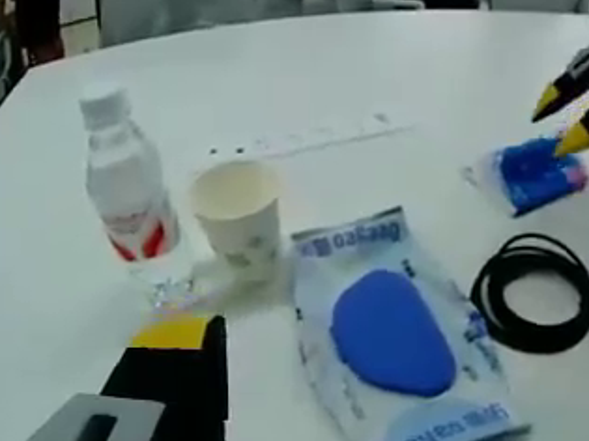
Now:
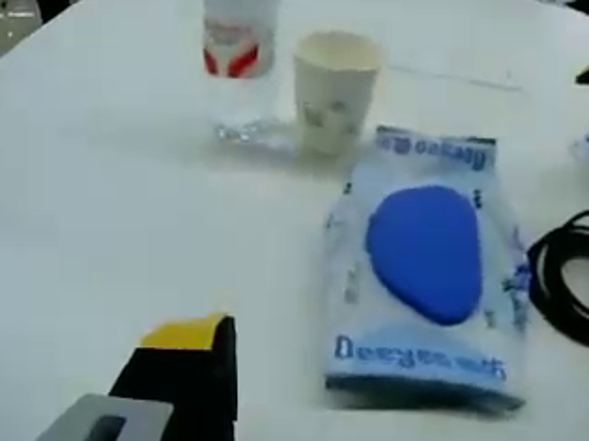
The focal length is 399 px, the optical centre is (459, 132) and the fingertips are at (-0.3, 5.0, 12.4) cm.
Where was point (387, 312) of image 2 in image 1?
[391, 408]
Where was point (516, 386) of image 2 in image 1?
[518, 417]
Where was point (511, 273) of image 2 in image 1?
[466, 324]
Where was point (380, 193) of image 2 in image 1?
[327, 303]
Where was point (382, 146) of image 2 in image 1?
[305, 254]
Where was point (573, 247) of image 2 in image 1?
[506, 274]
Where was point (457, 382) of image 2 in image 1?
[476, 439]
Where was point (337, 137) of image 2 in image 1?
[265, 265]
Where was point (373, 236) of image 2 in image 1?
[342, 347]
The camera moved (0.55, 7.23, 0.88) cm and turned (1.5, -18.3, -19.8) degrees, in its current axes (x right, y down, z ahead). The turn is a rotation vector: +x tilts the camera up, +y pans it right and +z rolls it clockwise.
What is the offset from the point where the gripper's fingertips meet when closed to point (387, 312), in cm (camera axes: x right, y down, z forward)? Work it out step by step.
Same point in image 1: (391, 408)
Lens distortion: too large to triangulate
Estimated depth ≈ 23.0 cm
Right of the camera ≈ -4.5 cm
Down from the camera ≈ 11.4 cm
From the fingertips = (right, down, depth) − fingertips = (-4.5, 11.4, 23.0) − (-0.3, 5.0, 12.4) = (-4.2, 6.4, 10.6) cm
Would the fingertips close on that exact spot? no
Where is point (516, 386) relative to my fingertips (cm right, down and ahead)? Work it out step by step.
Same point in image 1: (518, 417)
Lens distortion: too large to triangulate
Estimated depth ≈ 19.7 cm
Right of the camera ≈ 3.3 cm
Down from the camera ≈ 14.9 cm
From the fingertips = (right, down, depth) − fingertips = (3.3, 14.9, 19.7) − (-0.3, 5.0, 12.4) = (3.6, 9.9, 7.3) cm
Would the fingertips close on that exact spot? no
